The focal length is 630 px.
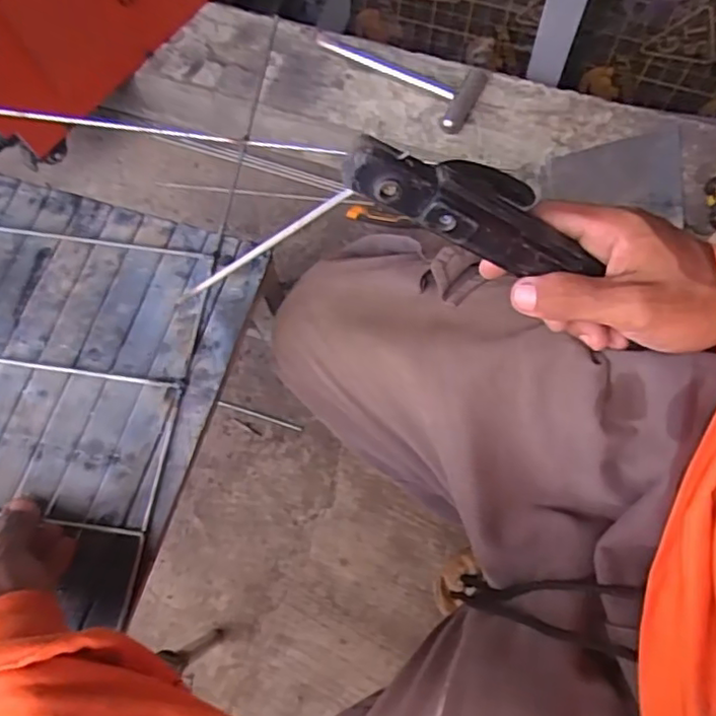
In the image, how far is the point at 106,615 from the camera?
382 mm

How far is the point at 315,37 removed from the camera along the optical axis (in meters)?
0.843

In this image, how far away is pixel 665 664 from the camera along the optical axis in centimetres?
31.9

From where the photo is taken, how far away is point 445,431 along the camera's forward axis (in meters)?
0.409

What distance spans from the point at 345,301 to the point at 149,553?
20.8cm

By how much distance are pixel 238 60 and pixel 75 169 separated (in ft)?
0.952

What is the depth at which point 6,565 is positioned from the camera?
31.5 centimetres

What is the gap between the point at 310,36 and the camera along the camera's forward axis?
84.4 centimetres

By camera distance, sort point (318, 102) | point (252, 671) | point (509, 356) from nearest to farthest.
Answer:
point (509, 356)
point (252, 671)
point (318, 102)

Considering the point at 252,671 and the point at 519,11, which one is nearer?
the point at 252,671

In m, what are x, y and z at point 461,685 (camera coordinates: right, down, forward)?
(0.064, 0.201, 0.384)

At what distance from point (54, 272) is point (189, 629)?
1.591 feet

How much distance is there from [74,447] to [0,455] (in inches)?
1.91

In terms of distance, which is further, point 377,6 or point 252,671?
point 377,6

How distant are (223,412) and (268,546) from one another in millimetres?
181

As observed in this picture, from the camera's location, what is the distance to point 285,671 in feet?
2.400

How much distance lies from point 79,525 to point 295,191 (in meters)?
0.617

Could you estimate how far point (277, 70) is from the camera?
2.752ft

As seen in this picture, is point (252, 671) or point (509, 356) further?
point (252, 671)

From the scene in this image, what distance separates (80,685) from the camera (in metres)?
0.259

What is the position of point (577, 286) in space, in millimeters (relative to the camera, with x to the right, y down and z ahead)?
(115, -37, 328)

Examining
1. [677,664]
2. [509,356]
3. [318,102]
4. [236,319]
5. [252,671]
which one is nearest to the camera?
[677,664]

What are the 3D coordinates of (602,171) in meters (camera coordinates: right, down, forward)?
(0.309, -0.235, 0.790)
